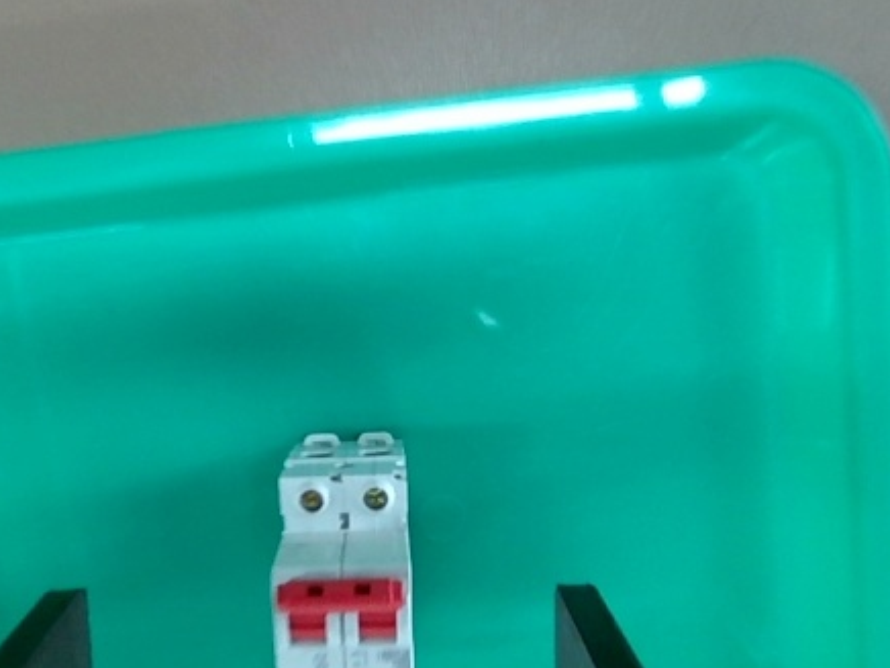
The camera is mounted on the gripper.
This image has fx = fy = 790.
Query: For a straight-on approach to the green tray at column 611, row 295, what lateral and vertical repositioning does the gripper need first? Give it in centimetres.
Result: Shift it 8.7 cm right and 5.5 cm up.
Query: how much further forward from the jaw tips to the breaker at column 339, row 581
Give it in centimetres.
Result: 3.3 cm or so.
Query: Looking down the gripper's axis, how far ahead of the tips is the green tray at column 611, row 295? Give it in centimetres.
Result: Looks like 9.4 cm.
